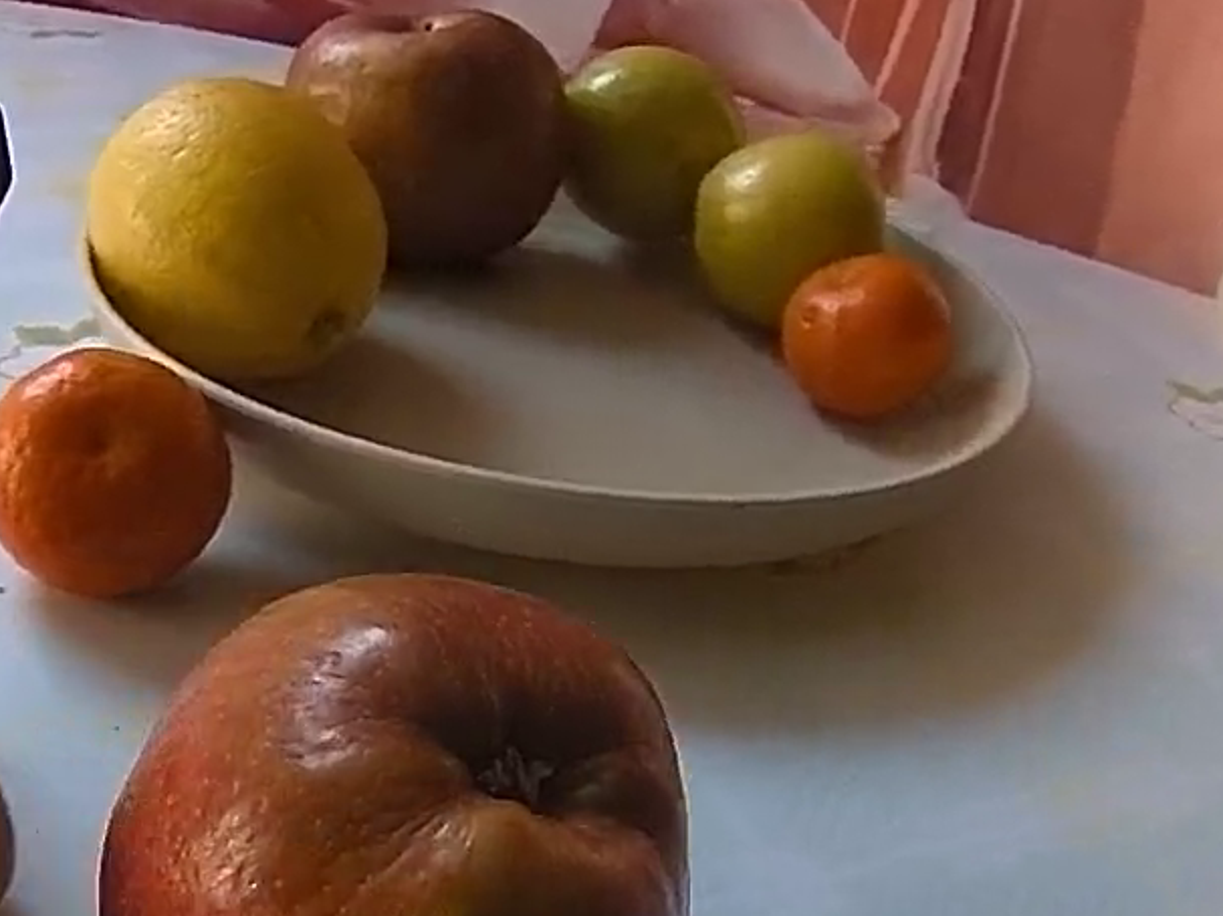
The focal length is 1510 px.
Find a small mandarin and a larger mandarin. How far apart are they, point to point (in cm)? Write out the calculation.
Small mandarin: pixel (866, 335), depth ≈ 28.6 cm
Larger mandarin: pixel (105, 471), depth ≈ 22.1 cm
Difference across the image ≈ 14.1 cm
Depth difference = 28.6 - 22.1 = 6.5 cm
Total distance = √(difference across the image² + depth difference²) = √(14.1² + 6.5²) = 15.5 cm
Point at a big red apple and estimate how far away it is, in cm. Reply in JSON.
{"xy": [398, 890], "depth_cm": 10.9}
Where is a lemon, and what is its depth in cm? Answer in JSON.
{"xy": [237, 229], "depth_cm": 26.1}
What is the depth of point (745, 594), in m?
0.254
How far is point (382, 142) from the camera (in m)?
0.312
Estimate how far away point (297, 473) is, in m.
0.241
